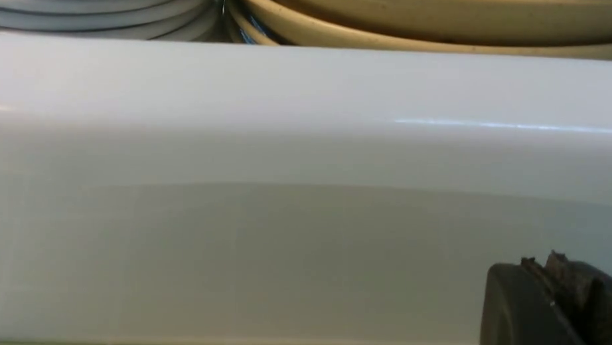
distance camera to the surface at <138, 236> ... 165mm
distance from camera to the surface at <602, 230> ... 164mm
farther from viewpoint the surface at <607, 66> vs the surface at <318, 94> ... The surface at <607, 66>
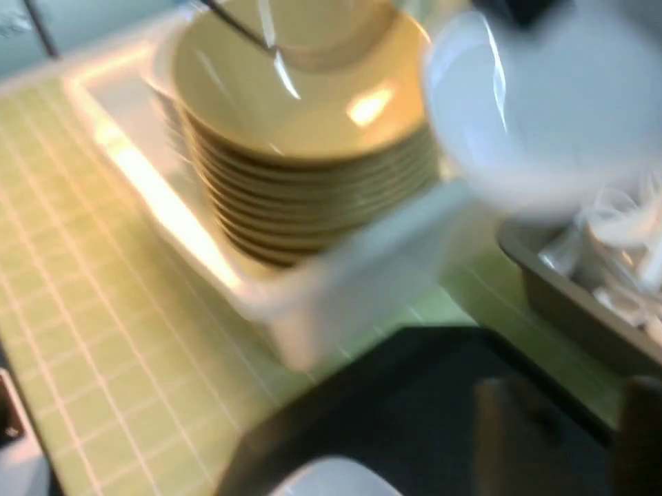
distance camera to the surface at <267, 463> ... 492mm
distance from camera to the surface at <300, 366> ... 566mm
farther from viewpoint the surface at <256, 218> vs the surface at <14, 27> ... The surface at <14, 27>
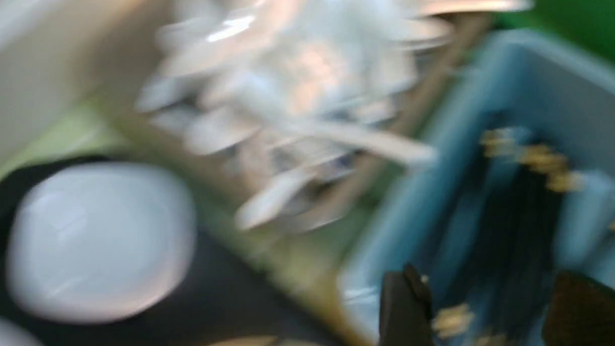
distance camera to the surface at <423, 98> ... 356mm
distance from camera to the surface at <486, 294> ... 362mm
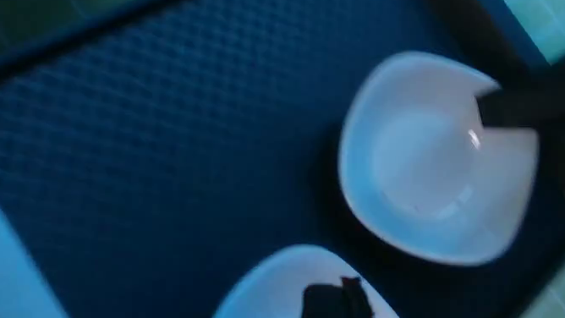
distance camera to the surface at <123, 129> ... 420mm
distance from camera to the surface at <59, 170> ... 394mm
